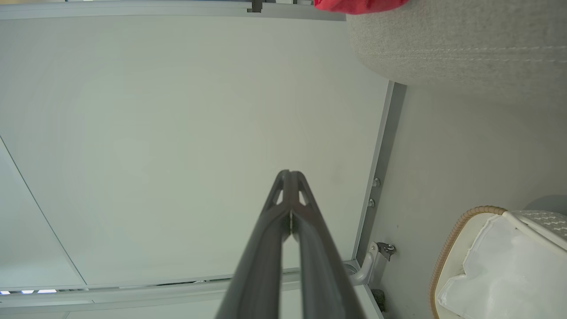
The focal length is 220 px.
Operator: Give me the range from the camera to the spot at (x=478, y=26).
Robot: 142 millimeters
Operator: Can you tell how far the spot at (x=154, y=109) is from the camera?
Robot: 647 millimeters
Operator: From this vantage point, how far off is the spot at (x=394, y=143)?
Robot: 817 millimeters
Operator: Relative to the spot at (x=502, y=243), how far back does the spot at (x=46, y=198) sit?
Robot: 353 millimeters
